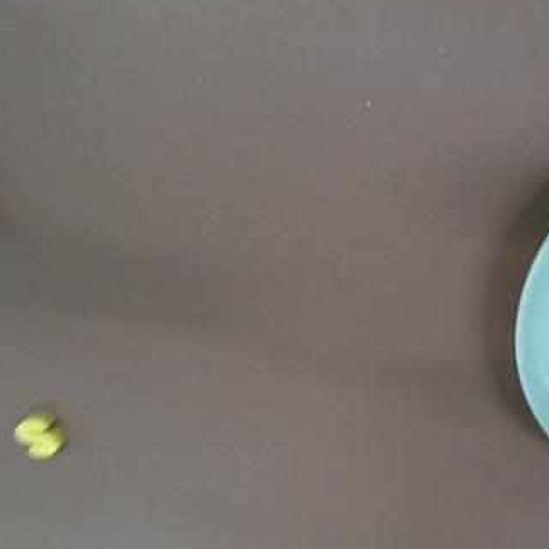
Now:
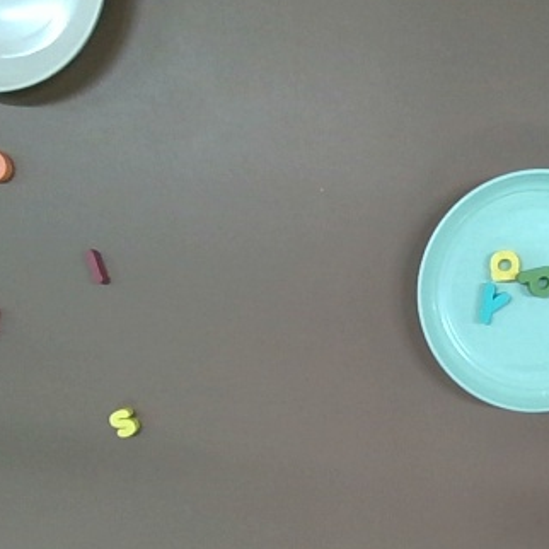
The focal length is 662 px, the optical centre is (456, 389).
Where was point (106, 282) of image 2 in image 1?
out of view
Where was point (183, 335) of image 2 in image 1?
[124, 320]
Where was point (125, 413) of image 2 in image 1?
[40, 423]
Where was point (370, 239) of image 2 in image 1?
[445, 200]
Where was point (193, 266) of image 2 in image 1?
[137, 214]
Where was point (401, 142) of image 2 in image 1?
[524, 29]
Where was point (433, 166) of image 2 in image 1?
out of view
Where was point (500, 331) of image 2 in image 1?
out of view
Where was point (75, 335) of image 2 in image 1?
out of view
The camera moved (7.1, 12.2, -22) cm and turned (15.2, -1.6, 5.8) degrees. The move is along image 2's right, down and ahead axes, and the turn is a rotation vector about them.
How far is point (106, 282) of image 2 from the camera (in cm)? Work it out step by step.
Same point in image 1: out of view, so can't triangulate
Depth by eye: about 56.0 cm
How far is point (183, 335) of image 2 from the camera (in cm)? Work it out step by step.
Same point in image 1: (124, 320)
Lens distortion: small
Corrected for the turn = (124, 320) rotated by (-15.2, 1.6, -5.8) degrees = (146, 530)
Shift in y = 530 - 335 = 195 px
Pixels from centre = 530 - 389 = 141 px
Depth = (focal length * move down - pixels from centre * move ahead) / shift = (662 * 12.2 - 141 * (-22)) / 195 = (8076.4 - (-3102)) / 195 = 11178.4 / 195 = 57.3 cm
